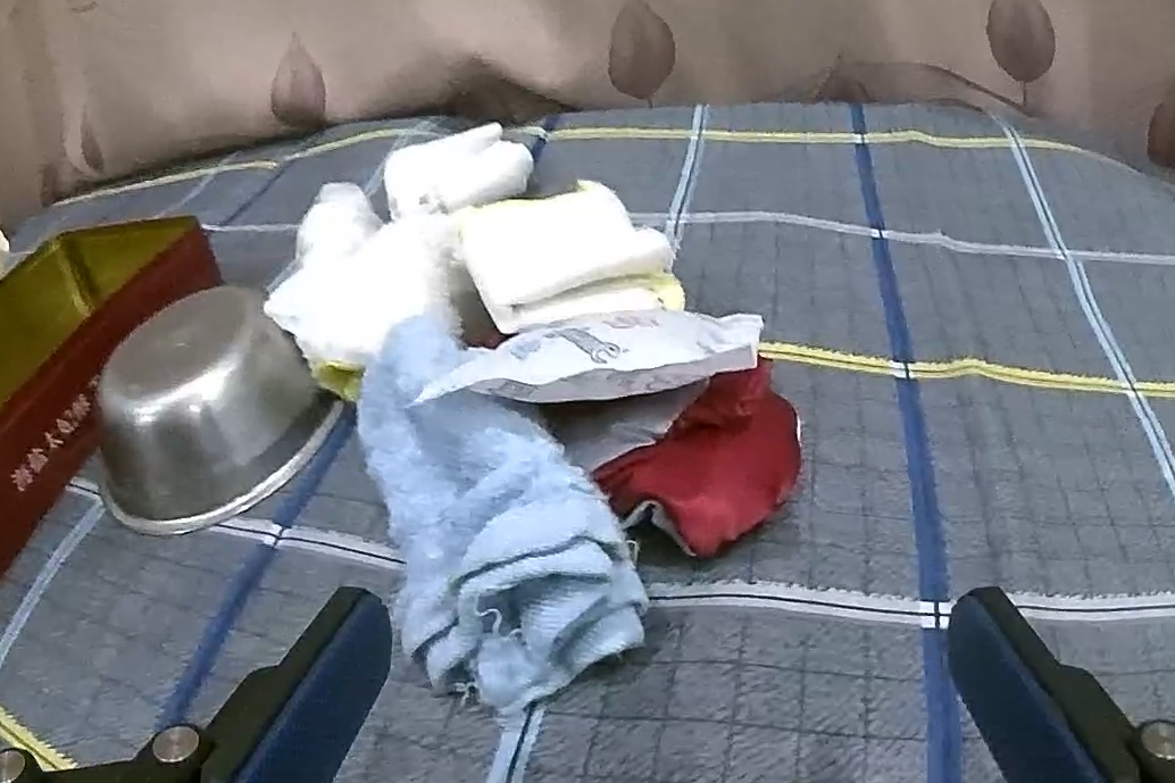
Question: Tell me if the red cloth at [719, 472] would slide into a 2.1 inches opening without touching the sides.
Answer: Yes.

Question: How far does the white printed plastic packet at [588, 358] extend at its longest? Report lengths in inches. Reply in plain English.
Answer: It measures roughly 3.2 inches.

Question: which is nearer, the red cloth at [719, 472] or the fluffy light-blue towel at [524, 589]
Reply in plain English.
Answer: Pretty sure it's the fluffy light-blue towel.

